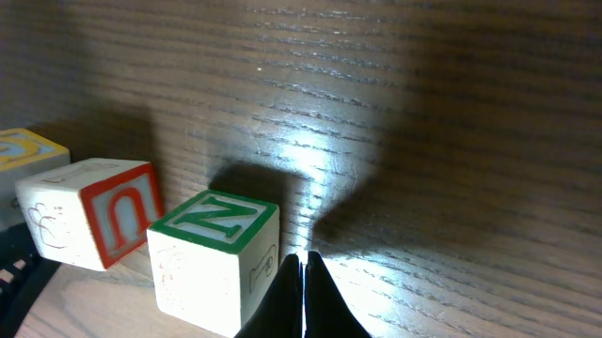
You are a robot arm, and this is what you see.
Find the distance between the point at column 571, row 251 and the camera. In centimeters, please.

About 7.5 cm.

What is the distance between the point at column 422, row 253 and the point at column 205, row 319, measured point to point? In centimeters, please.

It comes to 6.6 cm.

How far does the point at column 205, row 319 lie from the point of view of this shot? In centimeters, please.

It's 8.8 cm away.

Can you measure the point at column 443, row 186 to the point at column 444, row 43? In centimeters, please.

Roughly 3.6 cm.

